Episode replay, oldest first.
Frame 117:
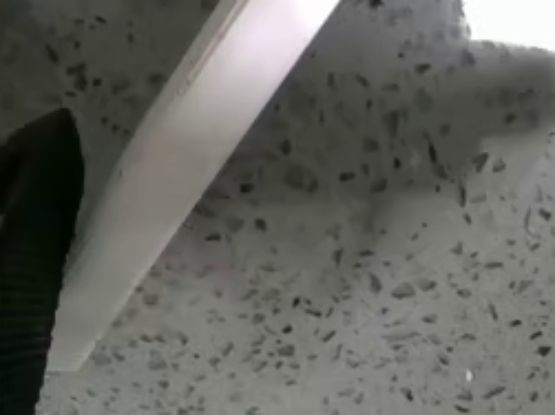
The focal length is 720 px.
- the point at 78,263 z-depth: 112 mm
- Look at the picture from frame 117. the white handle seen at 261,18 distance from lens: 91 mm
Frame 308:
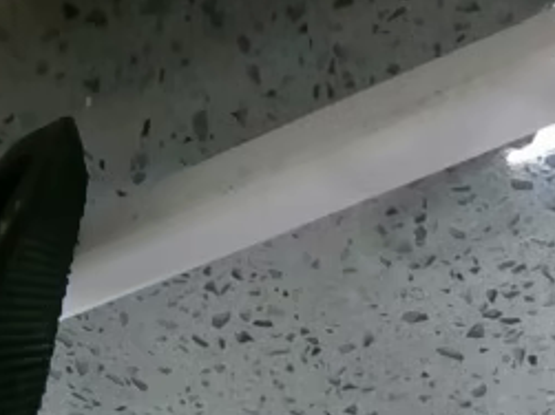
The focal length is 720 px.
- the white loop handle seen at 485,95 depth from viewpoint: 100 mm
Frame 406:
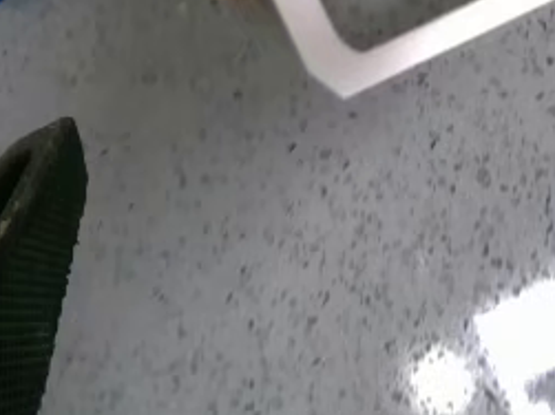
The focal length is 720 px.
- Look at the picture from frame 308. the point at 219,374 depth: 173 mm
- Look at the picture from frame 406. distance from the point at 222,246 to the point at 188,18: 96 mm
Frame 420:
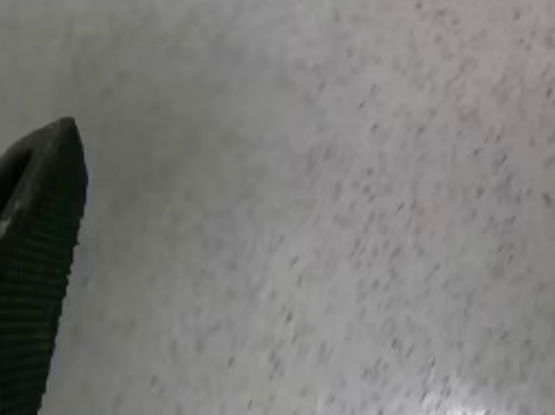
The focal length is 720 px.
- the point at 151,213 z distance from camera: 396 mm
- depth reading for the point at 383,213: 395 mm
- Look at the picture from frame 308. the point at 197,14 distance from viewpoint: 131 mm
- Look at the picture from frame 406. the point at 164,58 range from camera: 298 mm
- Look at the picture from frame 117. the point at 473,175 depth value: 145 mm
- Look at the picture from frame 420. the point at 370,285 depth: 391 mm
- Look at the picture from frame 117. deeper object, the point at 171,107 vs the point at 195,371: The point at 195,371
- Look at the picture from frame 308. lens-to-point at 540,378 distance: 165 mm
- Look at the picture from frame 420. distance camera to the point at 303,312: 390 mm
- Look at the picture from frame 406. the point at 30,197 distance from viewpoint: 97 mm
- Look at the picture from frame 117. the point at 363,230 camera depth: 150 mm
